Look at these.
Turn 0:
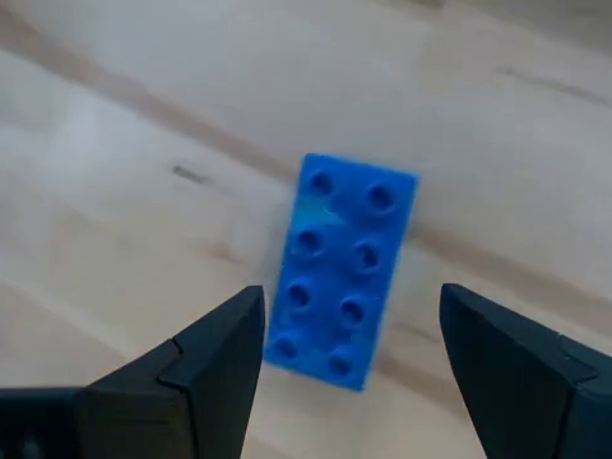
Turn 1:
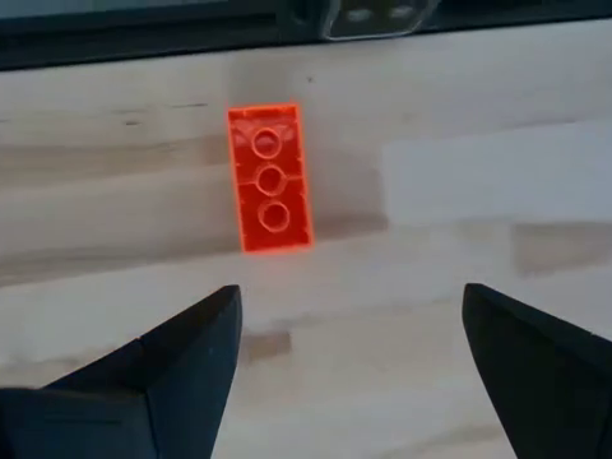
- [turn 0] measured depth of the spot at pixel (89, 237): 163mm
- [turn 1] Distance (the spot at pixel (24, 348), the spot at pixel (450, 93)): 243mm
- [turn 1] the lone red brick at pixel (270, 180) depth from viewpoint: 182mm
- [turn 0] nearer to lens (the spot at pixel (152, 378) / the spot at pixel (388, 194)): The spot at pixel (152, 378)
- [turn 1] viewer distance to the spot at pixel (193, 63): 192mm
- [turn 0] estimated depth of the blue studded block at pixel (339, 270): 117mm
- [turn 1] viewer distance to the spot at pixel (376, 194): 211mm
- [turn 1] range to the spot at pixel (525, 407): 78mm
